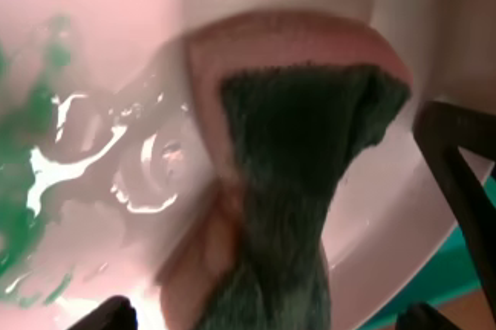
- With the least rotation, the arm should get the white plate at pixel (83, 23) off the edge of the image. Should the camera yaw right or left?
- right
- Which way, left or right, should the white plate at pixel (83, 23) be pushed, as seen from the camera, to bring it to the middle of the picture?
- right
